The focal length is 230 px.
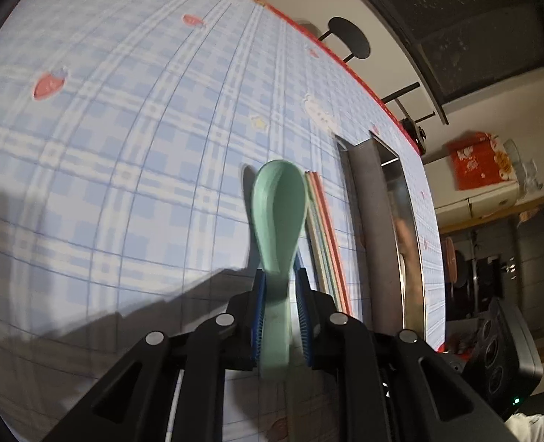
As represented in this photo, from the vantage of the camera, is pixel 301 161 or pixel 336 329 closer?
pixel 336 329

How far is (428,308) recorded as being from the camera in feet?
1.208

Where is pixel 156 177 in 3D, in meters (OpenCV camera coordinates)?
(-0.066, -0.025, 0.117)

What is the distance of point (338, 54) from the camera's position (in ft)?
3.189

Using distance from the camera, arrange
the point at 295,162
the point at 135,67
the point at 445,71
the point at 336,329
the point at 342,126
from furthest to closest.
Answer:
1. the point at 445,71
2. the point at 342,126
3. the point at 295,162
4. the point at 135,67
5. the point at 336,329

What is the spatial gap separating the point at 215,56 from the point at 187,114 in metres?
0.085

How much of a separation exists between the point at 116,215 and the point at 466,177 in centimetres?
206.1

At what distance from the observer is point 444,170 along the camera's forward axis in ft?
4.894

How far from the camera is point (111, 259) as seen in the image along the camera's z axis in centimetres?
9.1

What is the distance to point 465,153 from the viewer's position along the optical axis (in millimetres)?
1325

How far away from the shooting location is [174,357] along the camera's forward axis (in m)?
0.063

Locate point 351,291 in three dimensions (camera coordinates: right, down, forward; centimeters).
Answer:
(7.6, 6.9, 20.3)

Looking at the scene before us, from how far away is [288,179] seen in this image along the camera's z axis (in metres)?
0.156

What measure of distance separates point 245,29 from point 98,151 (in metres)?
0.239

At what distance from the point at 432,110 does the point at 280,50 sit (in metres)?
1.638

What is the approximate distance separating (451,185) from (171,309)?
2031mm

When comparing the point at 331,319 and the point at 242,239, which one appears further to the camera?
the point at 242,239

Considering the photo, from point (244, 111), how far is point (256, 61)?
85 mm

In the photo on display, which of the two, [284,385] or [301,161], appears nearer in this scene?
[284,385]

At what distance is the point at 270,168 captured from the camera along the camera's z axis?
0.157m

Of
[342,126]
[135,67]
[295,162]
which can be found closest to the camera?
[135,67]

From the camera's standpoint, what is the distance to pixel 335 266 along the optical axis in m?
0.191

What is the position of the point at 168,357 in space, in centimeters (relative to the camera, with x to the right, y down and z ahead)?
(-3.5, 4.6, 6.1)
